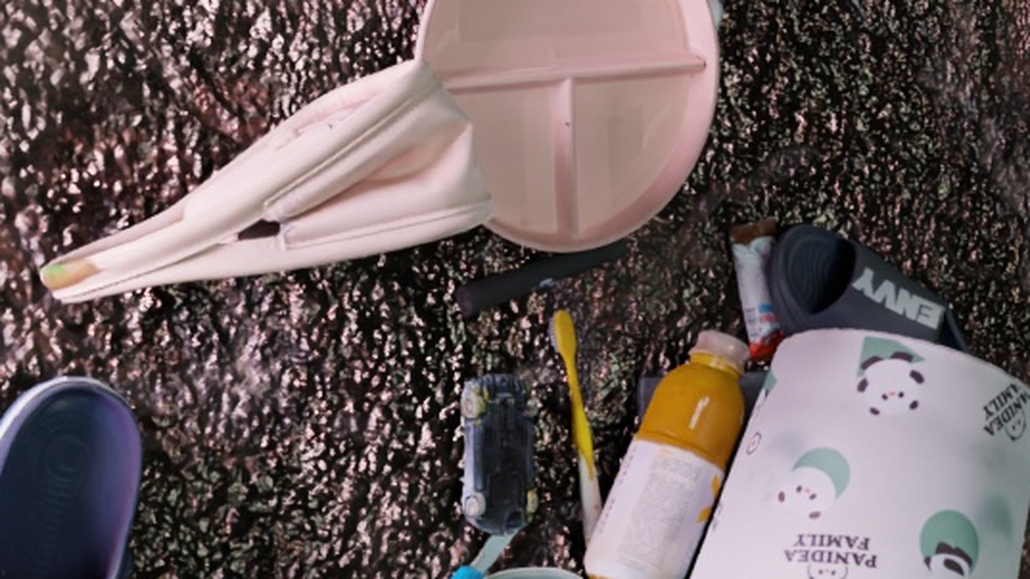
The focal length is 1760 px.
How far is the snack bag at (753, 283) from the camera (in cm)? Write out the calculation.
Edges: (752, 222), (761, 362)
Physical size across the view ~ 10.1 cm
Size in pixels = sqrt((761 - 752)**2 + (362 - 222)**2) = 140 px
Distance = focal length * physical size / size in pixels = 1760 * 10.1 / 140 = 127.0 cm
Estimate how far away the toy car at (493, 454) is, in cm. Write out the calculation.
Edges: (497, 373), (497, 535)
Physical size across the view ~ 10.6 cm
Size in pixels = 535 - 373 = 162 px
Distance = focal length * physical size / size in pixels = 1760 * 10.6 / 162 = 115.2 cm
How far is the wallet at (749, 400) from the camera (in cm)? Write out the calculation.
Edges: (634, 402), (757, 402)
Physical size across the view ~ 8.8 cm
Size in pixels = 757 - 634 = 123 px
Distance = focal length * physical size / size in pixels = 1760 * 8.8 / 123 = 125.9 cm
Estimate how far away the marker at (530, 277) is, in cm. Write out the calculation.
Edges: (456, 305), (627, 241)
Physical size across the view ~ 12.1 cm
Size in pixels = sqrt((627 - 456)**2 + (305 - 241)**2) = 183 px
Distance = focal length * physical size / size in pixels = 1760 * 12.1 / 183 = 116.4 cm
